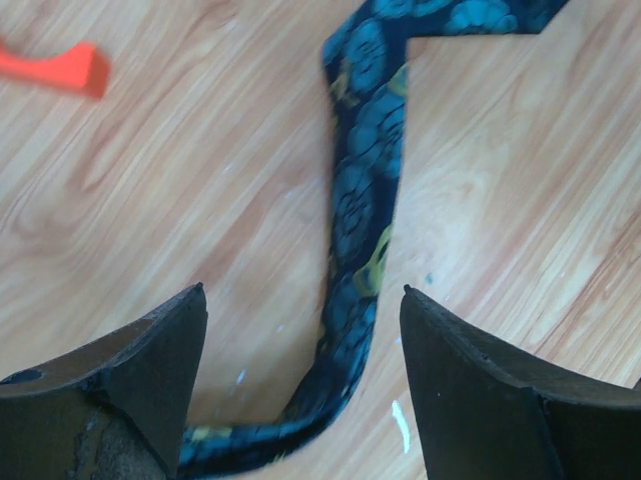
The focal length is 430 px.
The surface at [331, 139]: more than 500 mm from the lens or not?
Answer:
no
The surface at [404, 200]: more than 200 mm from the lens or not?
Answer:
yes
The surface at [465, 126]: more than 600 mm from the lens or not?
Answer:
no
The surface at [487, 431]: more than 40 mm from the lens or not?
Answer:
yes
